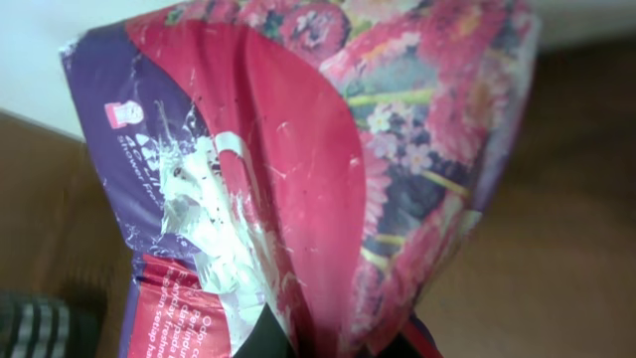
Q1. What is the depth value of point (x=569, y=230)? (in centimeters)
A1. approximately 21.7 cm

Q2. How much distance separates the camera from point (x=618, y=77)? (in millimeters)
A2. approximately 228 mm

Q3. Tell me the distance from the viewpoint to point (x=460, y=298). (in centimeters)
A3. approximately 24.1 cm

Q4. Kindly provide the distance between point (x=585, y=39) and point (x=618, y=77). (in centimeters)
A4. approximately 3.6 cm

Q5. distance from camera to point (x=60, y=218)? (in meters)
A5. approximately 0.718 m

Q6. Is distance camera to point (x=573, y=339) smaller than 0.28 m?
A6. yes

